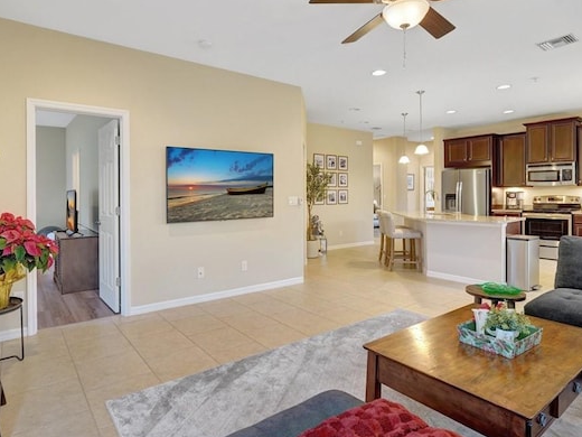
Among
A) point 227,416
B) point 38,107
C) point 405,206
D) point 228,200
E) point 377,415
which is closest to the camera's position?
point 377,415

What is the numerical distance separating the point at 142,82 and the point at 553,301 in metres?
4.16

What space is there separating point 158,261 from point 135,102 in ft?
5.65

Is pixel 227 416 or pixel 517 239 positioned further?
pixel 517 239

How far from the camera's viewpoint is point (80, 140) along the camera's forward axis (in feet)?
20.7

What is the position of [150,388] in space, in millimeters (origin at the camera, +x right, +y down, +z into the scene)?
(-928, 1116, 2363)

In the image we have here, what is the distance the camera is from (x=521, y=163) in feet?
25.6

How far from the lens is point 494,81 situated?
5276 millimetres

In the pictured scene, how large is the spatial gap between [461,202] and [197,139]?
6303 millimetres

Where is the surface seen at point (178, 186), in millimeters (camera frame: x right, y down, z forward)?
(-1271, -359, 4060)

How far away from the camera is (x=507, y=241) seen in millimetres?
5114

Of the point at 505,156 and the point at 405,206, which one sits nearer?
the point at 505,156

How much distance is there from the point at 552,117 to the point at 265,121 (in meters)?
6.16

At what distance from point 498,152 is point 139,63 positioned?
7.39 metres

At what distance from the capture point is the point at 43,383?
239cm

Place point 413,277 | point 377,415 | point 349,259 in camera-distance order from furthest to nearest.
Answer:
1. point 349,259
2. point 413,277
3. point 377,415

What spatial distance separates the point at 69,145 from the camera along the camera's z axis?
7.27 m

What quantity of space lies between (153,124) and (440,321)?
331cm

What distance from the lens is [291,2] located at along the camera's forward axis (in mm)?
3023

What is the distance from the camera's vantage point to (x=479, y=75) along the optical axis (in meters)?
5.03

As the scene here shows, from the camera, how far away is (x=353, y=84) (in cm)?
526

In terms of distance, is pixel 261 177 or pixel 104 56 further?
pixel 261 177

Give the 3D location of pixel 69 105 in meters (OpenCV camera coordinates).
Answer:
(-2.11, -1.07, 3.36)
